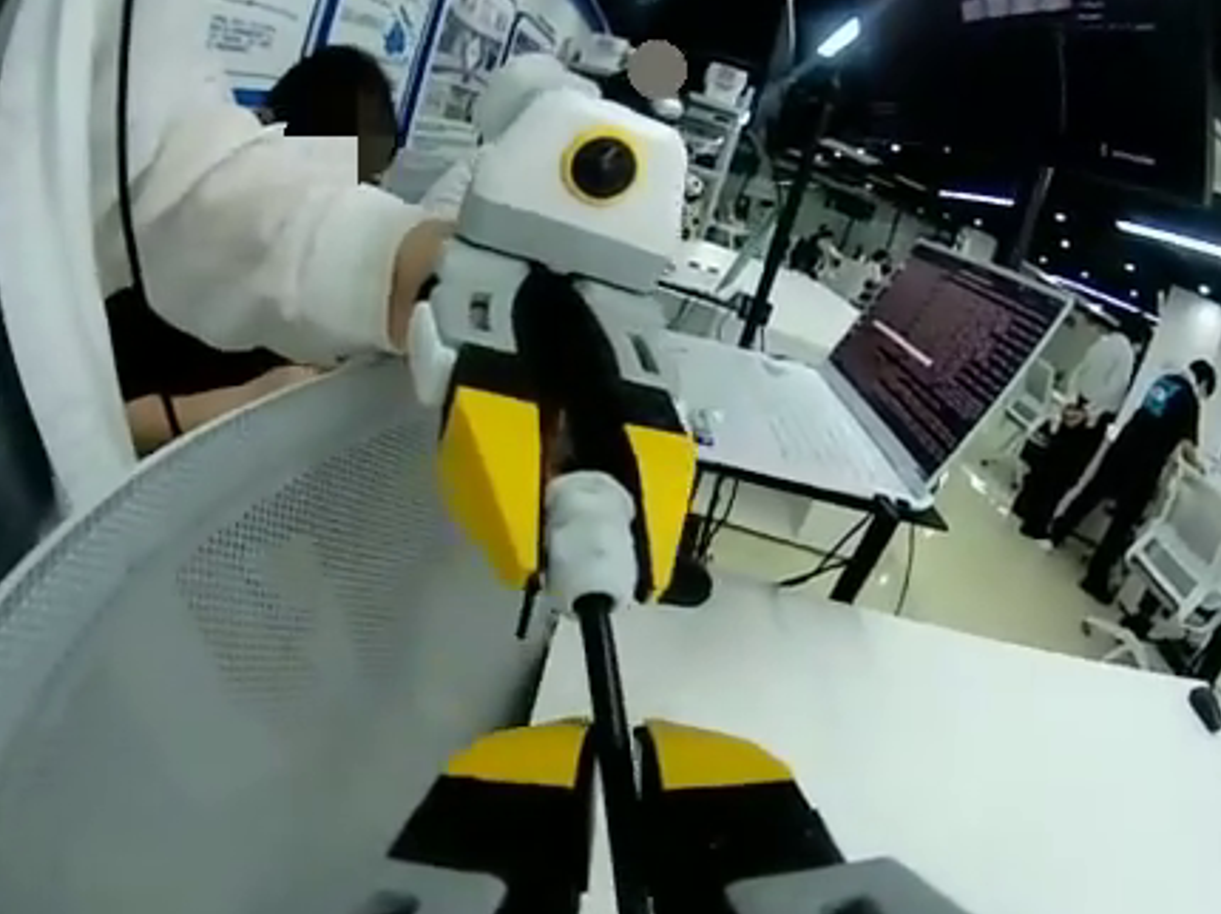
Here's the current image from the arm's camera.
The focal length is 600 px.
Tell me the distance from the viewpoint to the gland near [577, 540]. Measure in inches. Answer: 5.0 inches.
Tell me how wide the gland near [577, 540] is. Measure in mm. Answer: 19 millimetres.
